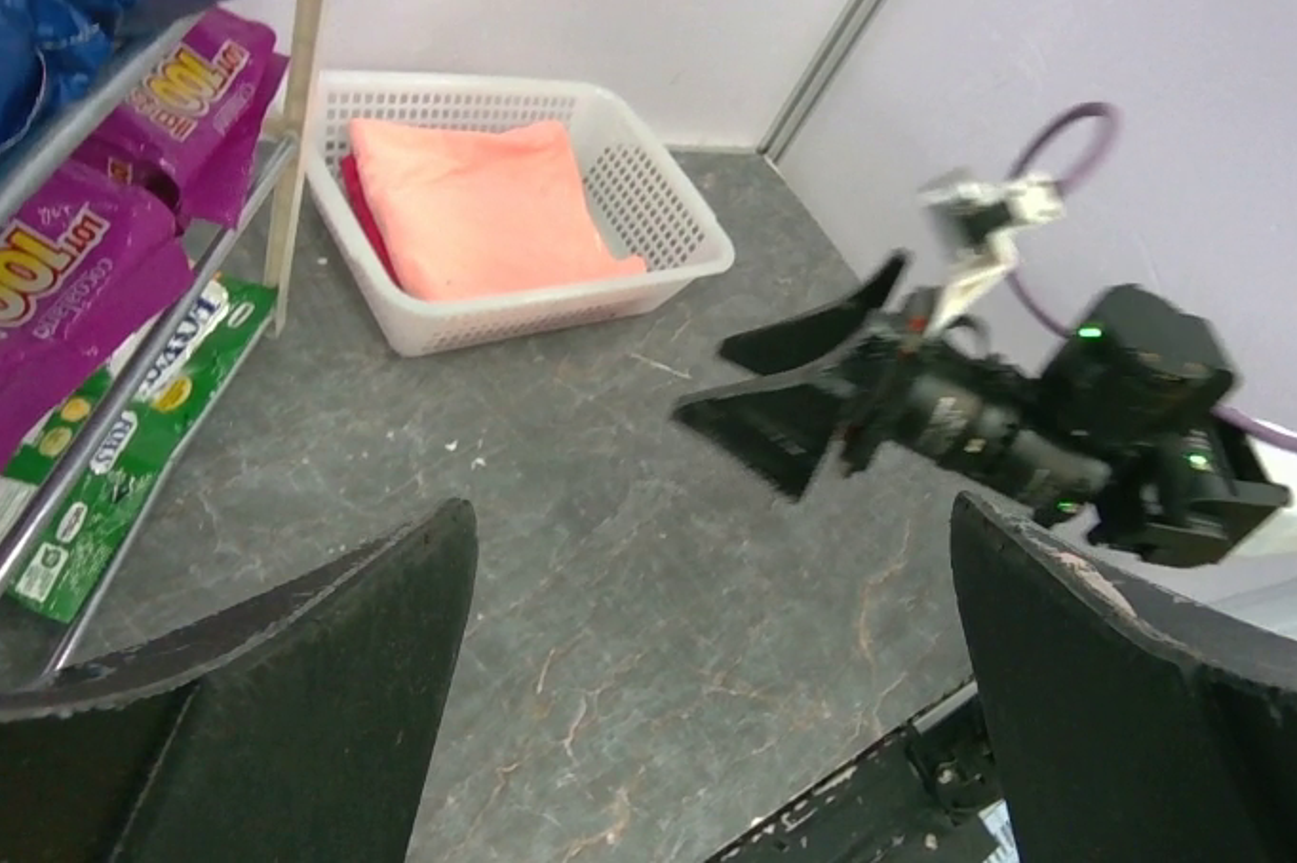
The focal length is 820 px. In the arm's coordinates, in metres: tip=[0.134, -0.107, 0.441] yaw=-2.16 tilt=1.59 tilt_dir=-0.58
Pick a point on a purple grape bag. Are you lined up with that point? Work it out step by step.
Purple grape bag: pixel (82, 268)
Where the gripper would land if lowered straight down: below the picture
Error right in the picture ≈ -0.191 m
Error up in the picture ≈ 0.176 m
Picture right, in the arm's axes = (cos(yaw), sin(yaw)) = (cos(-2.16), sin(-2.16)) = (-0.556, -0.831)
Picture up, in the arm's axes = (-sin(yaw), cos(yaw)) = (0.831, -0.556)
Move = error right · picture right + error up · picture up = -0.191 · (-0.556, -0.831) + 0.176 · (0.831, -0.556) = (0.252, 0.061) m
Target = tip + move = (0.134, -0.107) + (0.252, 0.061) = (0.386, -0.046) m
Distance to move = √(0.252² + 0.061²) = 0.259 m
Lined up (within 0.02 m)? 0.259 ≥ 0.02, so no
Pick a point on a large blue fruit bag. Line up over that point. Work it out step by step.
Large blue fruit bag: pixel (4, 54)
Where the gripper would land if lowered straight down: below the picture
Error right in the picture ≈ -0.174 m
Error up in the picture ≈ 0.122 m
Picture right, in the arm's axes = (cos(yaw), sin(yaw)) = (cos(-2.16), sin(-2.16)) = (-0.556, -0.831)
Picture up, in the arm's axes = (-sin(yaw), cos(yaw)) = (0.831, -0.556)
Move = error right · picture right + error up · picture up = -0.174 · (-0.556, -0.831) + 0.122 · (0.831, -0.556) = (0.198, 0.077) m
Target = tip + move = (0.134, -0.107) + (0.198, 0.077) = (0.332, -0.030) m
Distance to move = √(0.198² + 0.077²) = 0.212 m
Lined up to begin with (within 0.02 m)? 0.212 ≥ 0.02, so no
